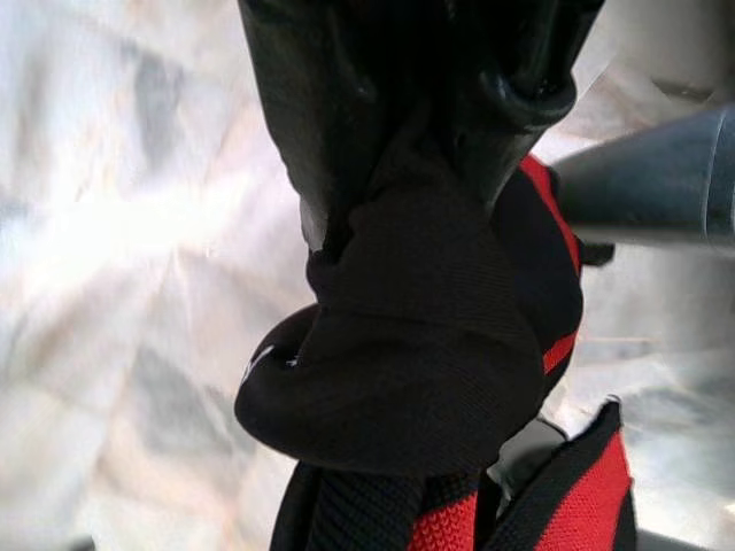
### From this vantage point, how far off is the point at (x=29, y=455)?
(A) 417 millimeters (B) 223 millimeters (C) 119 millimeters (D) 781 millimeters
D

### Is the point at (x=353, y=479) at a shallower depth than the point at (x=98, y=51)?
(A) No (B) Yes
B

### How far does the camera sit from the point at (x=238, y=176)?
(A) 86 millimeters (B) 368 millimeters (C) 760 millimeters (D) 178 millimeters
C

